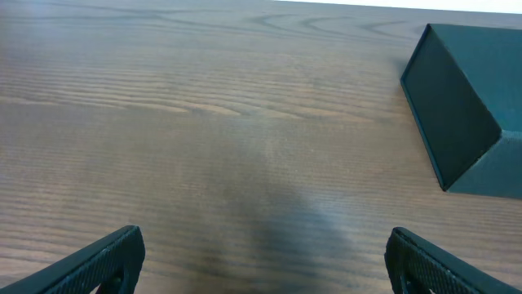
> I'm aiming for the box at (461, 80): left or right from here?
Right
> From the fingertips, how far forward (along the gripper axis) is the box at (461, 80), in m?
Approx. 0.175 m
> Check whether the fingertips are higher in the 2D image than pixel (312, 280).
Yes
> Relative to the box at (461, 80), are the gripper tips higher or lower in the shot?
Lower
